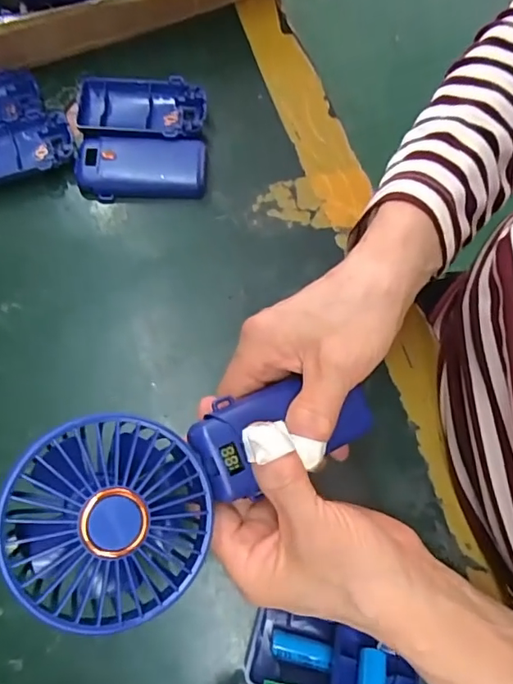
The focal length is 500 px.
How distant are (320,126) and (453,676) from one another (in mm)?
360

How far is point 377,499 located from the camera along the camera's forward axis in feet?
1.00

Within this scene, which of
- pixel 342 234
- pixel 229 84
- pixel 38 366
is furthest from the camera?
pixel 229 84

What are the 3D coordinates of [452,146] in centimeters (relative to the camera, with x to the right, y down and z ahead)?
(10.1, -10.0, 27.6)

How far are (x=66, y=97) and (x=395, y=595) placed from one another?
41.4 centimetres

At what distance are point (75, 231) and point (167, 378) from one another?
129 millimetres

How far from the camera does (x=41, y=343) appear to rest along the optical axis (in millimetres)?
332

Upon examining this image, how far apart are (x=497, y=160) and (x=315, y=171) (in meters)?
0.13

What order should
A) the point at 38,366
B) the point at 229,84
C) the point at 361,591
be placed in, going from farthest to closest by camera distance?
the point at 229,84
the point at 38,366
the point at 361,591

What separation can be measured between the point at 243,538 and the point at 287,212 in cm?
23.9

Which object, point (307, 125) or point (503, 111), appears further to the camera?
point (307, 125)

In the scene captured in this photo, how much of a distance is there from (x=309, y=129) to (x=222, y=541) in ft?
1.02

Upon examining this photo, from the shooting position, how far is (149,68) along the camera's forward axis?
16.13 inches

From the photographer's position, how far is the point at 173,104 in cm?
39.8

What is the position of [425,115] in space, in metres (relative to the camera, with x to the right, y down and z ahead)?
(0.095, -0.127, 0.304)

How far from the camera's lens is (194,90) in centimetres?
39.0

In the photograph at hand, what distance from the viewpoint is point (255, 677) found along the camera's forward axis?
0.845ft

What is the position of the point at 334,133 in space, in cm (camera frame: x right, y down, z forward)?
(5.8, -15.6, 39.8)

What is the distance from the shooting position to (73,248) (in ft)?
1.17

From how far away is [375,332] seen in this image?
9.08 inches

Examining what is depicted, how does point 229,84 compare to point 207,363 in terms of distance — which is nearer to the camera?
point 207,363

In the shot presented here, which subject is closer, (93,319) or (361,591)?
(361,591)

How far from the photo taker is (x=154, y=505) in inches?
7.94
